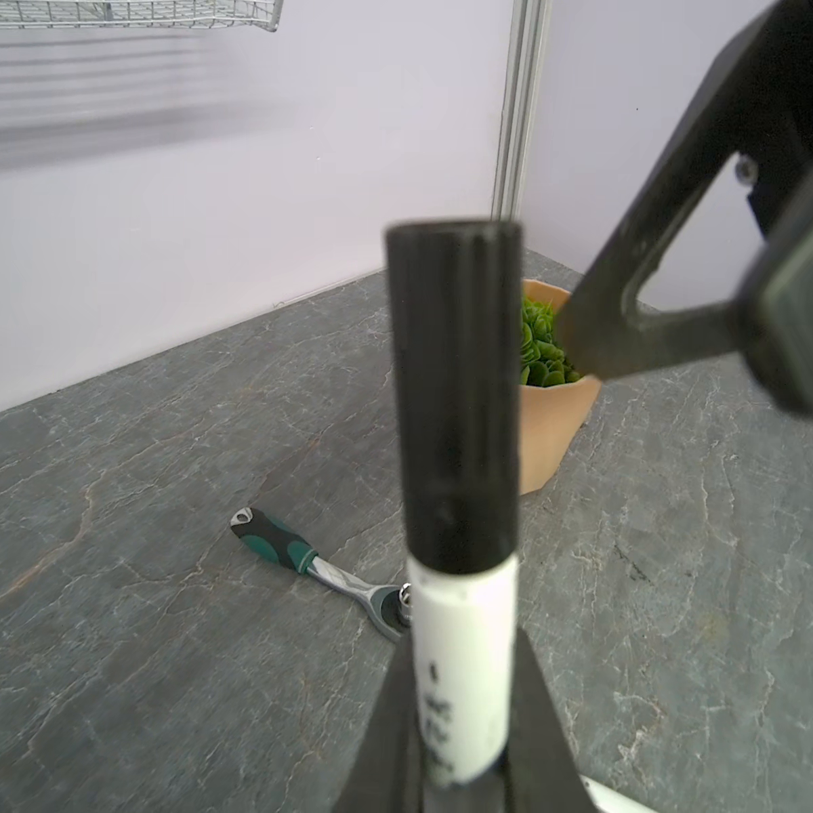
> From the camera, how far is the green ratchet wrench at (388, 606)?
About 0.282 metres from the camera.
